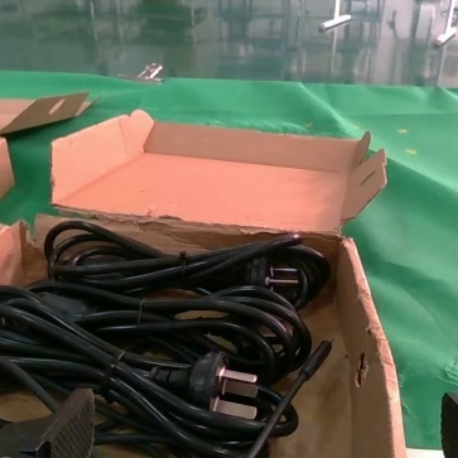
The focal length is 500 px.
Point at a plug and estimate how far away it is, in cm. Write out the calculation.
Location: (206, 381)
Edges: (197, 404), (224, 356)
Span in pixels = √((224 − 197)² + (404 − 356)²) = 55 px
Actual span ≈ 2.7 cm
Depth = focal length × actual span ÷ span in pixels = 500 × 2.7 ÷ 55 = 24.5 cm
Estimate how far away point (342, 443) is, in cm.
25.7
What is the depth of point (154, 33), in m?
3.580
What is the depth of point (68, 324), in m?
0.281
